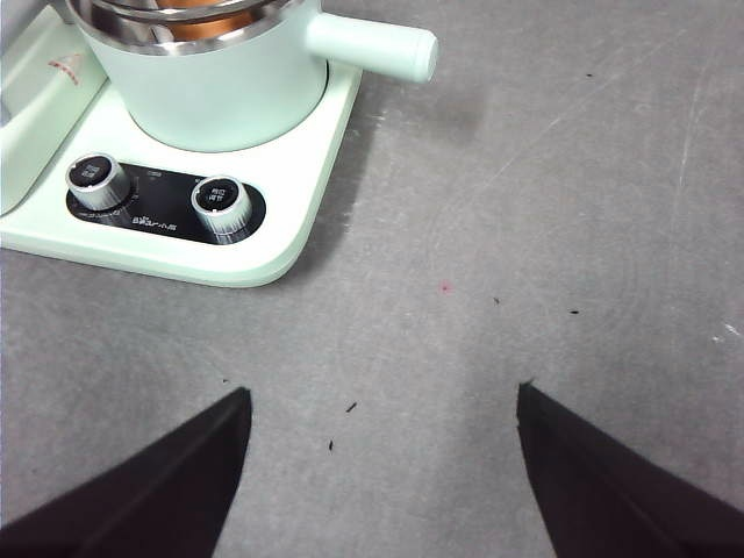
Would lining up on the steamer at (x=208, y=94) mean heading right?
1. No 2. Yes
1.
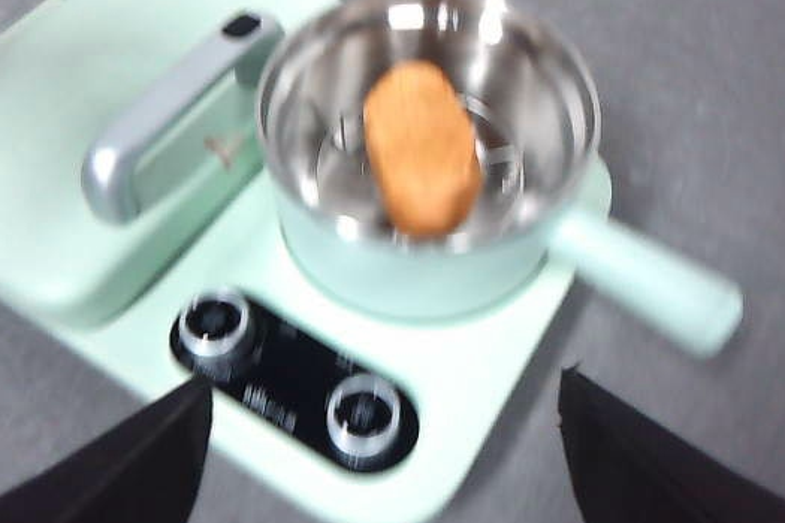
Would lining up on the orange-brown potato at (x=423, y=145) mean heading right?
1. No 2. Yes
2.
